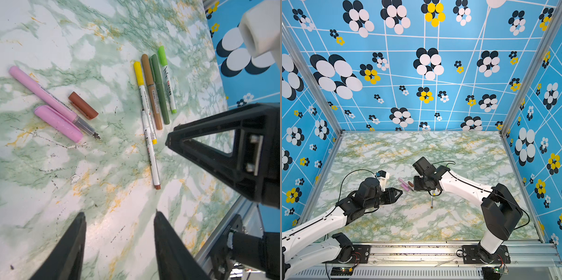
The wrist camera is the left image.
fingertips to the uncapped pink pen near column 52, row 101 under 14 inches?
Yes
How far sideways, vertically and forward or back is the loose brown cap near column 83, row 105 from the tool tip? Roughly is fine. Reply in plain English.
In the tool frame, the loose brown cap near column 83, row 105 is offset from the fingertips by 2 inches to the left, 1 inch up and 5 inches forward.
